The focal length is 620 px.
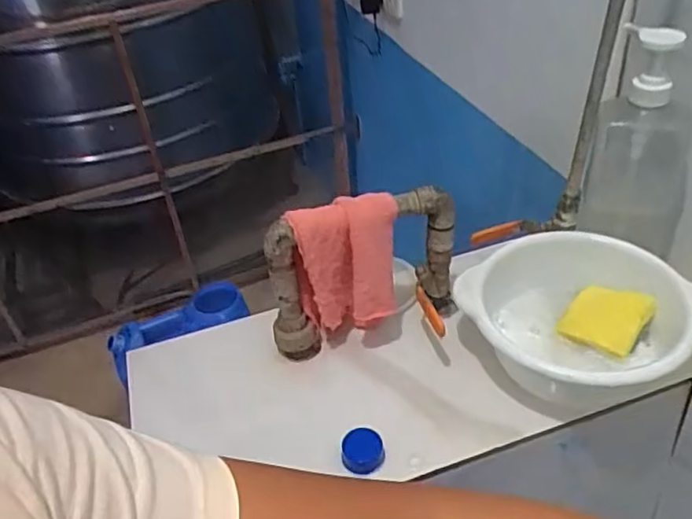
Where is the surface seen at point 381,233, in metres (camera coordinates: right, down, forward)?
(0.034, -0.025, 0.597)

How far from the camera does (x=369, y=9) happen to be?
130.7cm

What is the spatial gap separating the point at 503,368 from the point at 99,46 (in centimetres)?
113.8

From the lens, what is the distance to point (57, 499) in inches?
8.29

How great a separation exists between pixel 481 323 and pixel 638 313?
165mm

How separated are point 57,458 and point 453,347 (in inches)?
19.39

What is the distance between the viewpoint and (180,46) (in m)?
1.37

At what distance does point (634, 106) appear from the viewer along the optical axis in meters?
0.59

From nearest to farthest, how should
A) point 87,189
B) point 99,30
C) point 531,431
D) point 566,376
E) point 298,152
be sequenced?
point 566,376, point 531,431, point 99,30, point 87,189, point 298,152

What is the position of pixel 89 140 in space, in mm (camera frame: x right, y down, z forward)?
(-639, -296, 1543)

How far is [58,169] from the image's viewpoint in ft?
5.12

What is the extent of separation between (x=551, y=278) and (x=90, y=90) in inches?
47.01

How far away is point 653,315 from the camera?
624 mm

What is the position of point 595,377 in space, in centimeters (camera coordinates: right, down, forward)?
(20.9, 9.9, 51.9)

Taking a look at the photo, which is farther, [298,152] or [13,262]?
[298,152]

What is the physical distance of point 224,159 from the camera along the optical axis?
1625 mm

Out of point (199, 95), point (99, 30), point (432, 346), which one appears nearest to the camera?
point (432, 346)

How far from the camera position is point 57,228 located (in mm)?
1708

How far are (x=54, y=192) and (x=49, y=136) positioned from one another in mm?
226

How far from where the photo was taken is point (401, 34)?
4.184 feet

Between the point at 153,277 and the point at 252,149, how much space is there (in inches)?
19.46

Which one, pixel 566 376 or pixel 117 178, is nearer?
pixel 566 376

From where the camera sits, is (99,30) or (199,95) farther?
(199,95)
